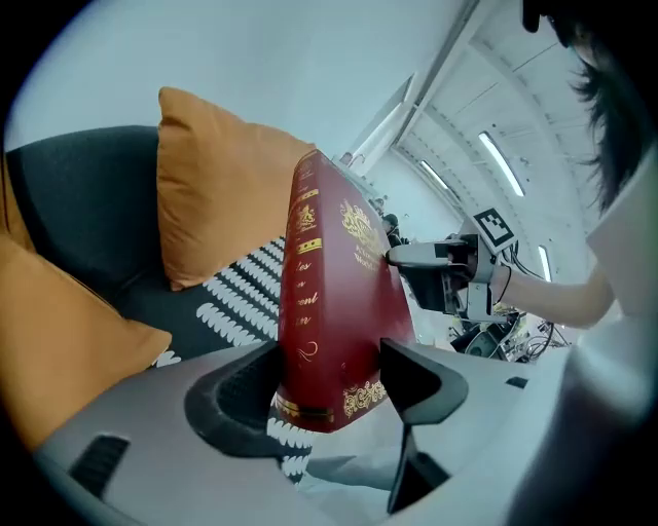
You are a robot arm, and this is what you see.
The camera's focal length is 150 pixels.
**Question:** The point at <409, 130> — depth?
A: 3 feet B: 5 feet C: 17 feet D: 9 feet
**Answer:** D

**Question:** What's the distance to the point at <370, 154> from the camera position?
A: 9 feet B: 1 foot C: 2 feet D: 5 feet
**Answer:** A

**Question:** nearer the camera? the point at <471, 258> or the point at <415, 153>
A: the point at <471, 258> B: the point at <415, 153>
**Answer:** A

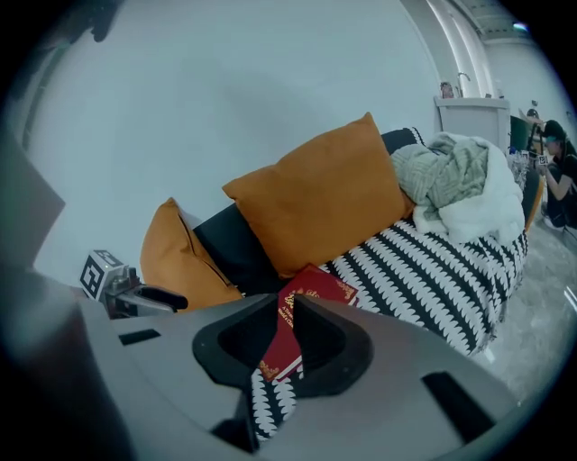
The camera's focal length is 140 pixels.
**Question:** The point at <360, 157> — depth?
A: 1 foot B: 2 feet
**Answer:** A

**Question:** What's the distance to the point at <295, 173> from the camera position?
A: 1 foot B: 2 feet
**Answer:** A

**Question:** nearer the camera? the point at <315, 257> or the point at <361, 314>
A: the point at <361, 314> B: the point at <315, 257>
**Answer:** A

